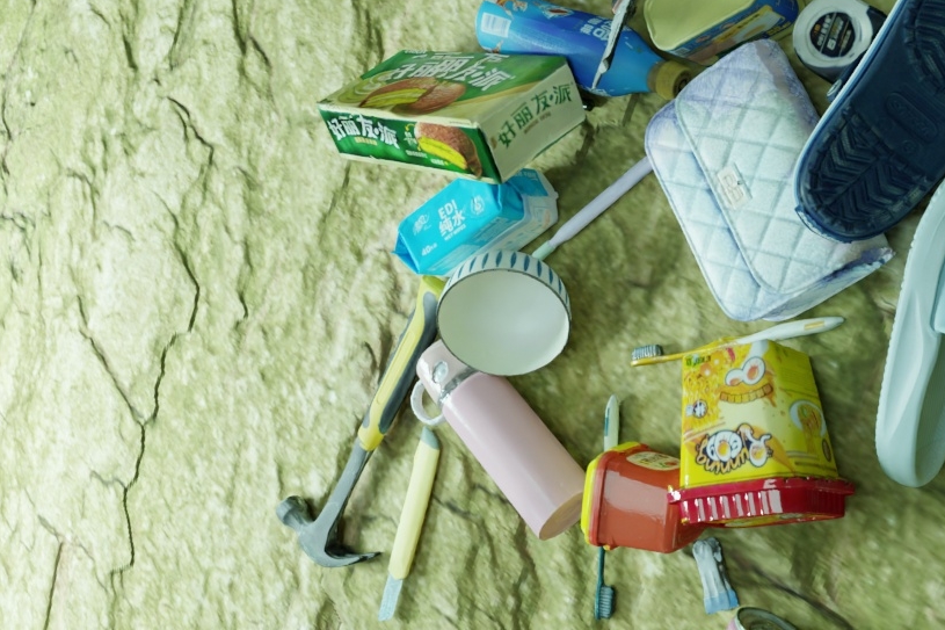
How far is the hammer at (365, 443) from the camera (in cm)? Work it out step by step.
Opposite edges: (444, 280), (287, 526)
Real span parallel to the image plane ≈ 28.8 cm
Span in pixels = √((444 − 287)² + (526 − 280)²) = 292 px
Focal length ≈ 1060 px
Depth = focal length × real span ÷ span in pixels = 1060 × 28.8 ÷ 292 = 104.5 cm
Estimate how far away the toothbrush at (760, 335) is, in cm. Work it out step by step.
Opposite edges: (632, 358), (844, 321)
Real span parallel to the image plane ≈ 17.2 cm
Span in pixels = √((844 − 632)² + (358 − 321)²) = 215 px
Depth = focal length × real span ÷ span in pixels = 1060 × 17.2 ÷ 215 = 84.8 cm
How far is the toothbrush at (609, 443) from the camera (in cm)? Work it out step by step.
Opposite edges: (610, 395), (605, 619)
Real span parallel to the image plane ≈ 19.0 cm
Span in pixels = √((610 − 605)² + (619 − 395)²) = 224 px
Depth = focal length × real span ÷ span in pixels = 1060 × 19.0 ÷ 224 = 89.9 cm
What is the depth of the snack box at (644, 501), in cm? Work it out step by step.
Opposite edges: (581, 527), (704, 527)
Real span parallel to the image plane ≈ 9.7 cm
Span in pixels = 704 − 581 = 123 px
Depth = focal length × real span ÷ span in pixels = 1060 × 9.7 ÷ 123 = 83.6 cm
